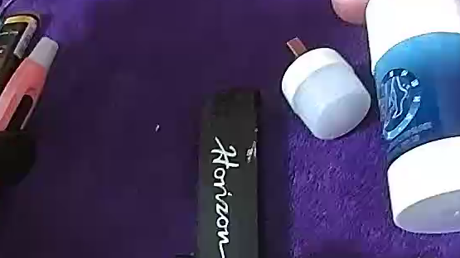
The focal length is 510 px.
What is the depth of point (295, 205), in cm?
16.2
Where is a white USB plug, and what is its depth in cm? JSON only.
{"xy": [326, 93], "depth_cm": 15.6}
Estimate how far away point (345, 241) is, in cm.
15.3
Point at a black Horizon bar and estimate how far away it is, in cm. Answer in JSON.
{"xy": [231, 207], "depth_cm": 15.3}
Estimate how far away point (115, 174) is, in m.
0.18
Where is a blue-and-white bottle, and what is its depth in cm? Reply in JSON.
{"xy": [441, 107], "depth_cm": 13.0}
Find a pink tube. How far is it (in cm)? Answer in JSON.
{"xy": [22, 91], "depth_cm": 18.8}
